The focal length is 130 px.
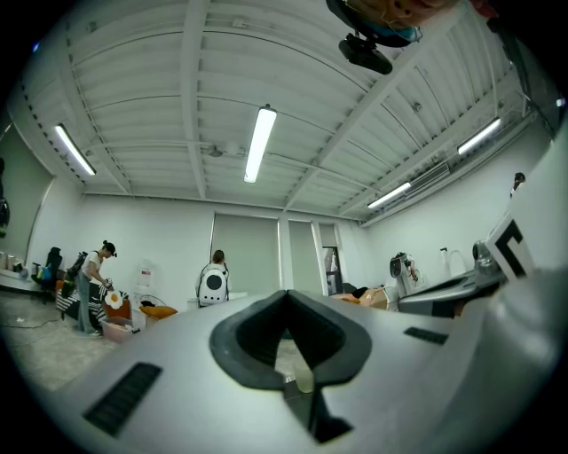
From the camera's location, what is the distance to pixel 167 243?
213.6 cm

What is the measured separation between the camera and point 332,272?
363.2 cm

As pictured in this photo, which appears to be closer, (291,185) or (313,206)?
(291,185)

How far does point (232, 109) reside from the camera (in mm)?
1201

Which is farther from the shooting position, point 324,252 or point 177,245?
point 324,252

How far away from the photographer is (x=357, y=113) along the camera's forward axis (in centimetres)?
120.2

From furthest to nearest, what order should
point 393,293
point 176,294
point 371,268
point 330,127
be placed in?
point 371,268
point 393,293
point 176,294
point 330,127

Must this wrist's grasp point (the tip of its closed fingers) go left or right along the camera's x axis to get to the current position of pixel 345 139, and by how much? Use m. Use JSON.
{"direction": "right", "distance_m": 0.805}

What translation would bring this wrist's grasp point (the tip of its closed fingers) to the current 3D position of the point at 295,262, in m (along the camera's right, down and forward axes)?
(0.265, 0.801, 2.986)

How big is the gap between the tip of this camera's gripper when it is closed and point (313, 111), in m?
1.892

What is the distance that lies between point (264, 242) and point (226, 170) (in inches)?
67.19

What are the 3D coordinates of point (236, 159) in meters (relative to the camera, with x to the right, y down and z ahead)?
(-0.760, -1.065, 1.931)

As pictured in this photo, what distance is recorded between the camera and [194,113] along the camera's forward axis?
1.093 metres

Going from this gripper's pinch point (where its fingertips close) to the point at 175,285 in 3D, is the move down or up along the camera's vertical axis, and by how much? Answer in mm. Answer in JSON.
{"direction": "down", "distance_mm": 1037}

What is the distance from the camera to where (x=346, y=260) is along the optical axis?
3.540 meters

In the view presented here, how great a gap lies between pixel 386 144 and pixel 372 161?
0.419m

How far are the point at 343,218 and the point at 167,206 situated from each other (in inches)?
188.24

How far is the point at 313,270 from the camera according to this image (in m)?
3.195

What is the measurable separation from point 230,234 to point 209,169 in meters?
1.390

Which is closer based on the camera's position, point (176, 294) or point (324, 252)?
point (176, 294)

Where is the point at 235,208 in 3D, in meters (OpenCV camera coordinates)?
(-1.123, -0.398, 2.967)

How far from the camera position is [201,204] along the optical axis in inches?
105.56

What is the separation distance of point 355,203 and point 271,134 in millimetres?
2620

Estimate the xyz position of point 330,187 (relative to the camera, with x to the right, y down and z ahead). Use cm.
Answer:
(101.1, -84.7, 278.9)

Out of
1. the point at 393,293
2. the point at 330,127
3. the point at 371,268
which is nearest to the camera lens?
the point at 330,127

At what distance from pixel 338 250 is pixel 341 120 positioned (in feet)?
10.728

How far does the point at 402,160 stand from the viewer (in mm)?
1937
